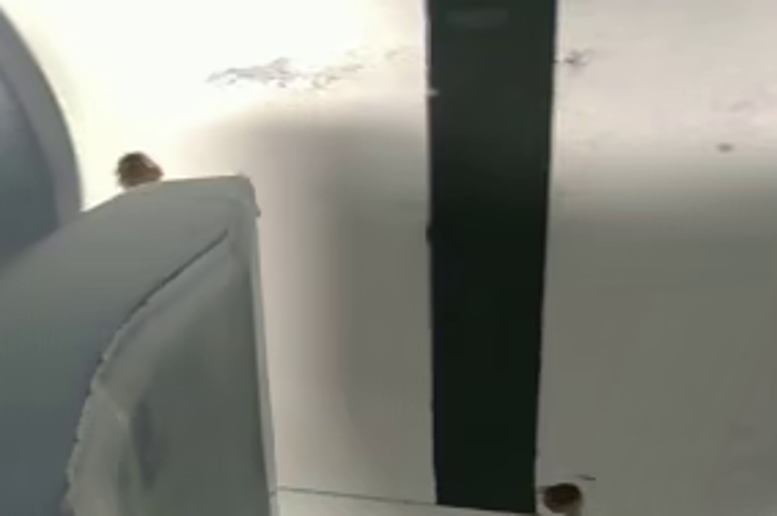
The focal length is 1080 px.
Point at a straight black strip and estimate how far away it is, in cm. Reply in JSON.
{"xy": [492, 94], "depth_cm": 17.2}
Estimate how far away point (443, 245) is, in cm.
18.8
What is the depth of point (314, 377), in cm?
21.0
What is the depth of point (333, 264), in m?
0.196
